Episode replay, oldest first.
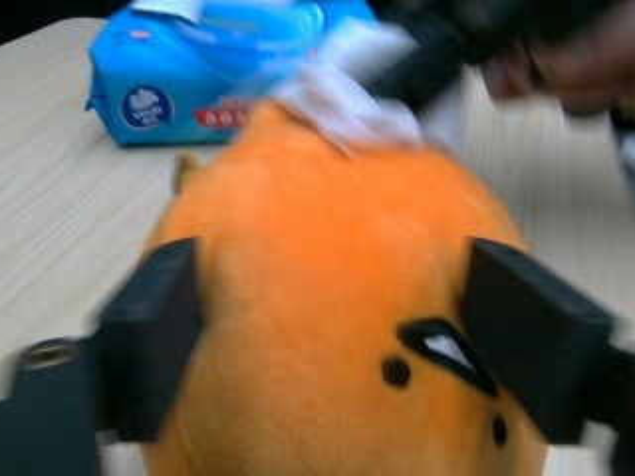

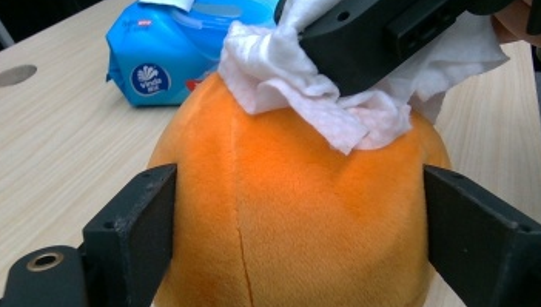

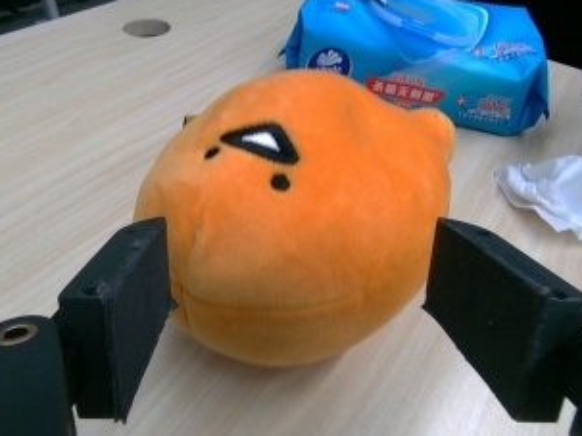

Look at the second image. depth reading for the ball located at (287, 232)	7 centimeters
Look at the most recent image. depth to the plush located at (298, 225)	13 centimeters
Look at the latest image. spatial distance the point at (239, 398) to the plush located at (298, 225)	10 centimeters
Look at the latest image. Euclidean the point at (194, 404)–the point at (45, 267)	11 centimeters
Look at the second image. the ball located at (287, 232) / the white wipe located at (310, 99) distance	3 centimeters
